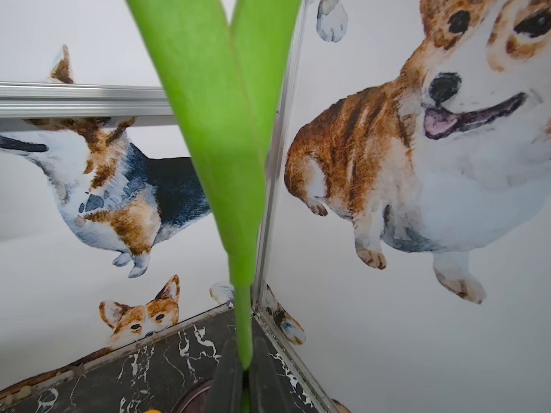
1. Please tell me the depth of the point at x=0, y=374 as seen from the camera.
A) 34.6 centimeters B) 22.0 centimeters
A) 34.6 centimeters
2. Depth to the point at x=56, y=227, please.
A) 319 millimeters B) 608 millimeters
A) 319 millimeters
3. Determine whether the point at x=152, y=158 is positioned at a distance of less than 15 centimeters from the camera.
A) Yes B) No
B) No
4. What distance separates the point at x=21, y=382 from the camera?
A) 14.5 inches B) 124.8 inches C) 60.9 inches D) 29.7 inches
A) 14.5 inches
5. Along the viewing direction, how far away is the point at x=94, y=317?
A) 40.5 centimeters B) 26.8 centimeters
A) 40.5 centimeters
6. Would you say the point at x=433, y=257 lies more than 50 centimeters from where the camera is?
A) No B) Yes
A) No
